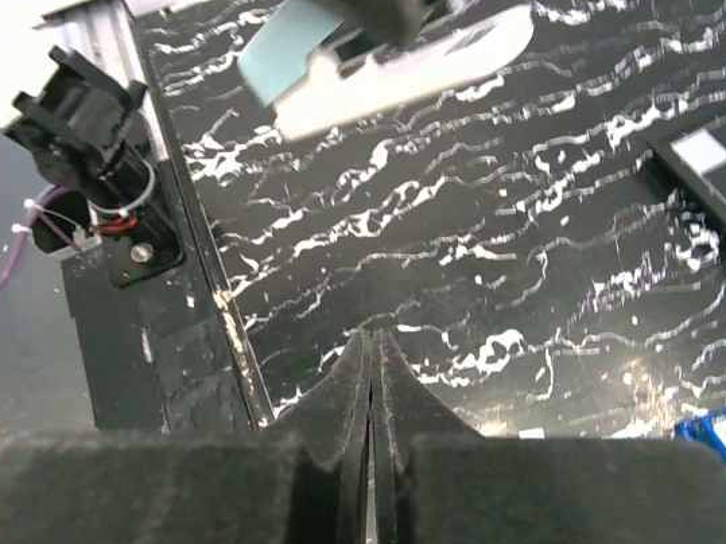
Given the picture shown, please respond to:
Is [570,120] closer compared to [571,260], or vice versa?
[571,260]

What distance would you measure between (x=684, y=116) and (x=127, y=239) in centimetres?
53.8

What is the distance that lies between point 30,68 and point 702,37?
61.2cm

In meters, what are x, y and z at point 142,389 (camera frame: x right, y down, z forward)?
(-0.181, 0.096, 0.435)

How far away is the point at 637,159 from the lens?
0.474 meters

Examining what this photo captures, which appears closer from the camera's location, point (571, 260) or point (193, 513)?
point (193, 513)

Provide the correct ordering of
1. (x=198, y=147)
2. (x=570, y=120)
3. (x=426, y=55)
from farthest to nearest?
(x=198, y=147) → (x=570, y=120) → (x=426, y=55)

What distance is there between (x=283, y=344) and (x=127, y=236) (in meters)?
0.190

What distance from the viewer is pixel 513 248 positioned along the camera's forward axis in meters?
0.450

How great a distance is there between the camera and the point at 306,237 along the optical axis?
0.480 metres

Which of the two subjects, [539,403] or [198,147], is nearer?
[539,403]

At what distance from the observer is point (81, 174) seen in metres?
0.426

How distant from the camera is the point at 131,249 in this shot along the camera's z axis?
0.491m

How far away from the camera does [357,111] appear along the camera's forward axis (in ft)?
0.558

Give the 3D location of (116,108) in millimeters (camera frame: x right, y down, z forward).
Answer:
(-196, -130, 423)

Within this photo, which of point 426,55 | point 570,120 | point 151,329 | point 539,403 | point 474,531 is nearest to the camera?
point 474,531

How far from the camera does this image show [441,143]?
50.9 centimetres

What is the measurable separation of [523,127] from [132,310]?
1.309ft

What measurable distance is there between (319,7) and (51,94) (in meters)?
0.319

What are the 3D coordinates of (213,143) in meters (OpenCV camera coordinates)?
(-0.152, -0.131, 0.543)

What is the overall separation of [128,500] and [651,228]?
1.606ft

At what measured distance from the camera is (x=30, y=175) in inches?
21.91

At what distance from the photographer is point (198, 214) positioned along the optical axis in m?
0.507
